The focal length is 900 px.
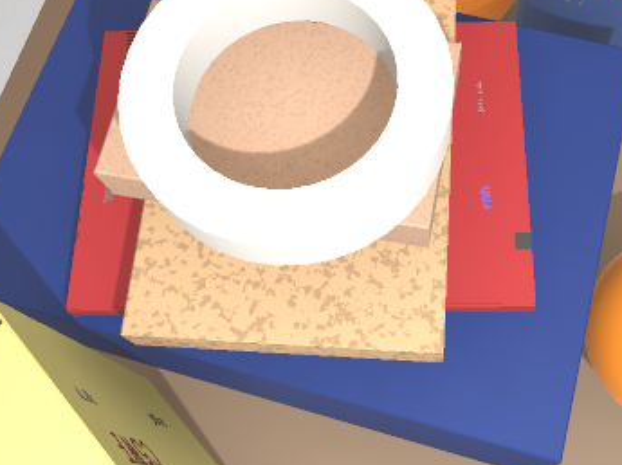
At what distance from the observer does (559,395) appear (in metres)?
0.336

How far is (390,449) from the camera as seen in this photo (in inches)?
17.14

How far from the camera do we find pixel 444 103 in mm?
291

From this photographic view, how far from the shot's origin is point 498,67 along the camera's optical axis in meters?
0.368

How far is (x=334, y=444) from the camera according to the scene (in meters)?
0.439

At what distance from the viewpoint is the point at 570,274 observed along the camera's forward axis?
34.8 cm

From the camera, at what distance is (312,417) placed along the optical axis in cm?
44.4

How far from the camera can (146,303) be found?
0.334 meters

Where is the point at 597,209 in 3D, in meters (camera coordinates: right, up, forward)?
(0.115, 0.009, 0.354)

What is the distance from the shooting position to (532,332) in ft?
1.128
